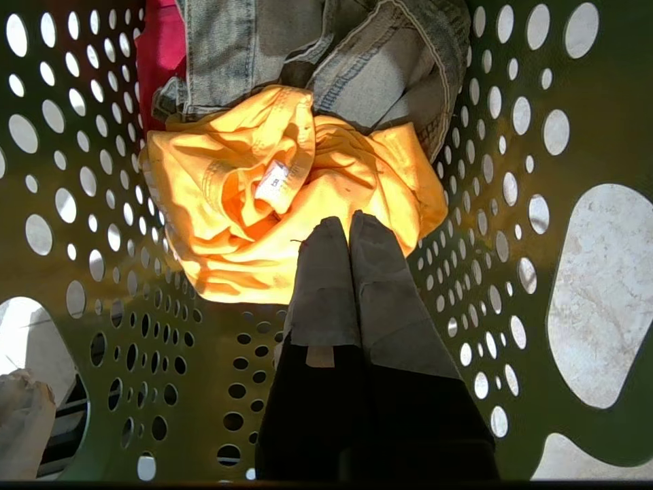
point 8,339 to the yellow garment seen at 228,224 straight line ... 53.9 cm
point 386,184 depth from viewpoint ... 32.3 cm
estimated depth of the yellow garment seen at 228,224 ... 29.4 cm
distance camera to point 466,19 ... 27.9 cm
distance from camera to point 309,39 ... 29.5 cm
